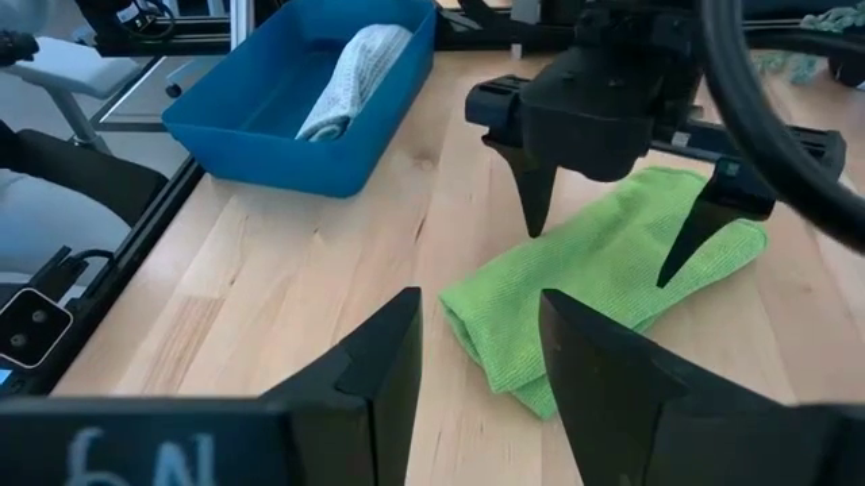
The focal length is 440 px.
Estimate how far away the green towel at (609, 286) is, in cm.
30.4
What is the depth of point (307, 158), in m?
0.35
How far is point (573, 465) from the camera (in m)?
0.24
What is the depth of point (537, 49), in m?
0.51
